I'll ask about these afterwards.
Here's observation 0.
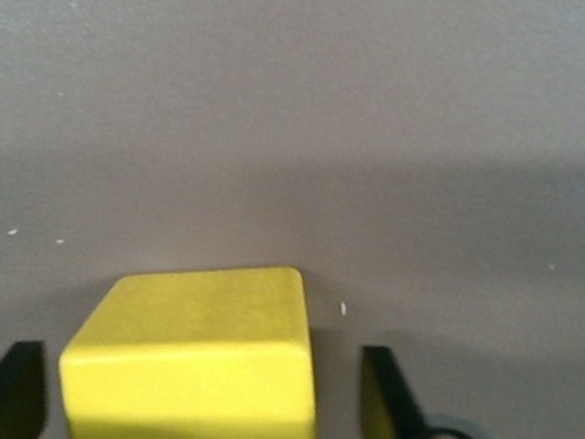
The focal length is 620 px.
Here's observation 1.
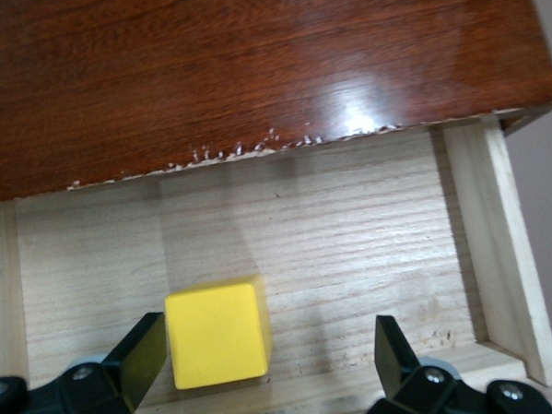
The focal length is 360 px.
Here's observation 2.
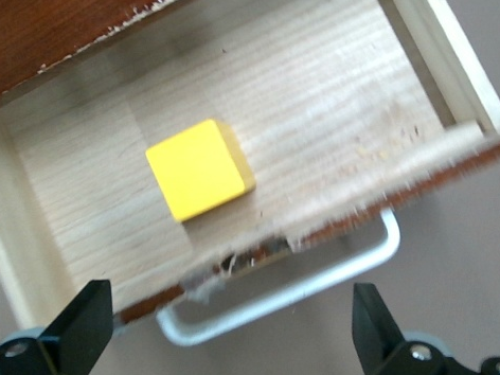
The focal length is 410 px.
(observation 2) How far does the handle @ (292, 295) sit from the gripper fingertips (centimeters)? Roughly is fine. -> 11
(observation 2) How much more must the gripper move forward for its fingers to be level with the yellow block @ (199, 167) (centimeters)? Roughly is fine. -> 9
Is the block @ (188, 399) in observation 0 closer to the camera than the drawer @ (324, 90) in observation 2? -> yes
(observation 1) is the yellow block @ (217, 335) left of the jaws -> yes
